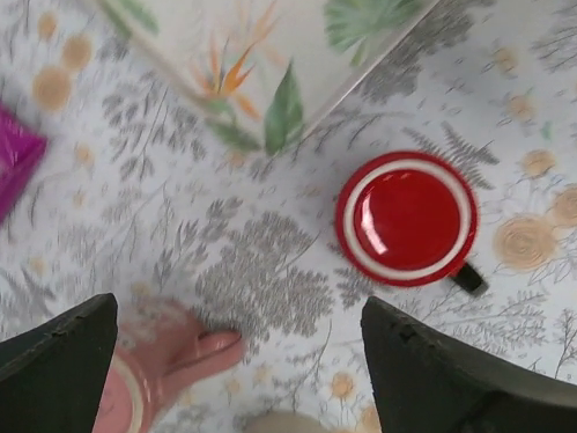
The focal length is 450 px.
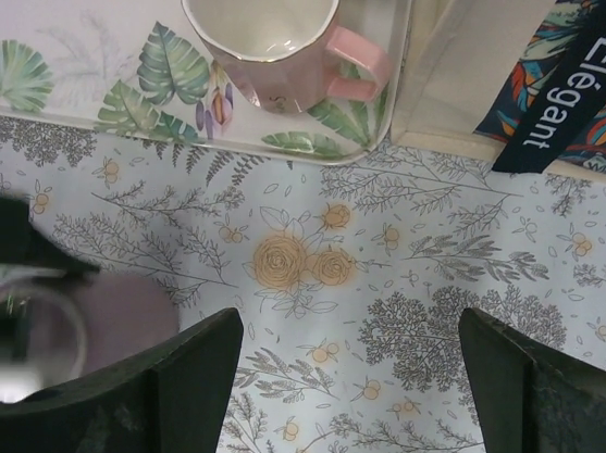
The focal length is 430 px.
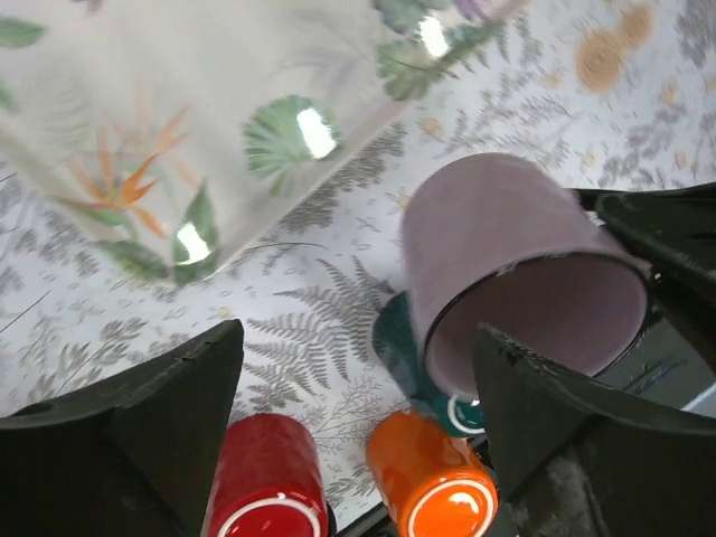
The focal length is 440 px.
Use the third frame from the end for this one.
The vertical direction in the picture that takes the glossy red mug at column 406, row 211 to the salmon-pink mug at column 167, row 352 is down.
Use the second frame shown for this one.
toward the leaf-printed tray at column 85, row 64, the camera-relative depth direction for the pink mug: farther
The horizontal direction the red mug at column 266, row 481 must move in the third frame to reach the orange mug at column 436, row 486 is right.
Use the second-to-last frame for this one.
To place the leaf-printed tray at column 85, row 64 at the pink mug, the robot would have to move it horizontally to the right in the image.
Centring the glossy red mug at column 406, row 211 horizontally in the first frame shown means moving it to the left.
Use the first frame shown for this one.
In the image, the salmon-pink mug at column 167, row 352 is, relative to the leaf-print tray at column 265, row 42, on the left.
